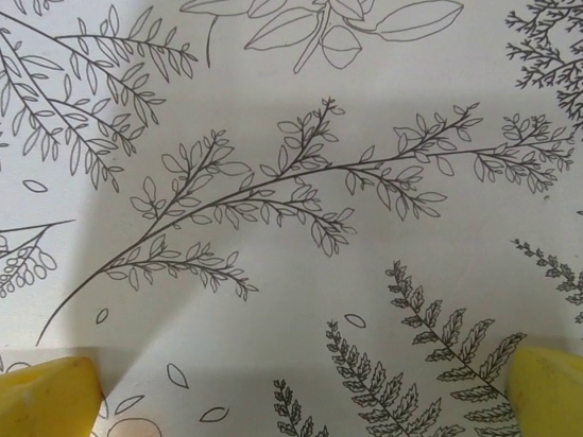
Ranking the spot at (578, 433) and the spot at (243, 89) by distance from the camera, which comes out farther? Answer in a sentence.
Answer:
It would be the spot at (243, 89).
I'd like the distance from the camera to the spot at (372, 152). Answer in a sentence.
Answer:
It's roughly 9.4 centimetres from the lens.
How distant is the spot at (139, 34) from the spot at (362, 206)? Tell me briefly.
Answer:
Roughly 6.5 centimetres.
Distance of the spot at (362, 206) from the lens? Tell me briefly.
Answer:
Looks like 9.4 centimetres.
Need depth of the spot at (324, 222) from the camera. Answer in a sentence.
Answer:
The depth is 9.4 centimetres.
